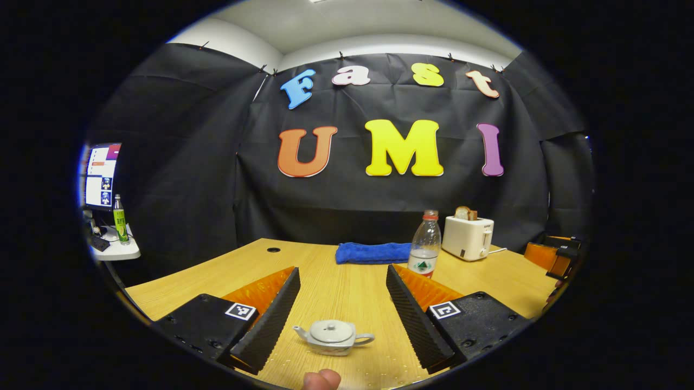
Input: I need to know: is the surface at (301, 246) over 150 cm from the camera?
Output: No
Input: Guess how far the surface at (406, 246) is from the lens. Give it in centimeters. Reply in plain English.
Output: Approximately 64.1 cm.
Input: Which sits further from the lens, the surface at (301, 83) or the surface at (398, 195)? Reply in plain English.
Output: Probably the surface at (301, 83).
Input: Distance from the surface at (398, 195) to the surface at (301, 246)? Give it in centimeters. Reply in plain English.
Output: Estimated: 49.2 cm.
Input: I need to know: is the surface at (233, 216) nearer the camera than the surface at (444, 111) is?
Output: No
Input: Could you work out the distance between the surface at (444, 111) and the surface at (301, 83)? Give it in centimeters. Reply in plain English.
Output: Approximately 90.2 cm.
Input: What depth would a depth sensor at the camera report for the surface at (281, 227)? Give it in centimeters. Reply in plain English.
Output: Roughly 81.3 cm.
